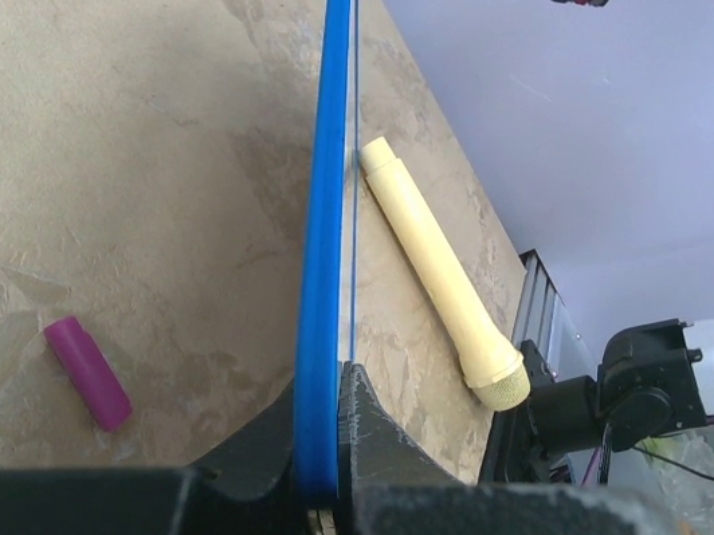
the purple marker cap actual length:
0.041 m
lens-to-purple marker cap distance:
0.179 m
